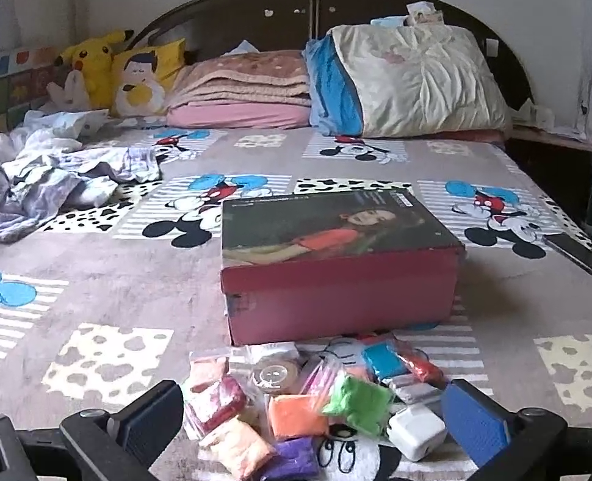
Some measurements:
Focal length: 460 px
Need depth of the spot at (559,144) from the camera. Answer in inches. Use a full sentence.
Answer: Relative to the camera, the spot at (559,144) sits at a depth of 64.3in.
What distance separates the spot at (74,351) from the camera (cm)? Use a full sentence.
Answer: The spot at (74,351) appears at a camera distance of 50.4cm.
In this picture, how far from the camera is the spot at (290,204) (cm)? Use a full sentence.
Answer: The spot at (290,204) has a depth from the camera of 62.7cm.
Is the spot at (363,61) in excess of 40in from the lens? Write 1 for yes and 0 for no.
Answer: 1
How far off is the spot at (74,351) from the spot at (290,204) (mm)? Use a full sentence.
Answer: The spot at (290,204) and the spot at (74,351) sit about 344mm from each other.
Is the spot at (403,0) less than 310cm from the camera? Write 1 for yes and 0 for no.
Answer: 1
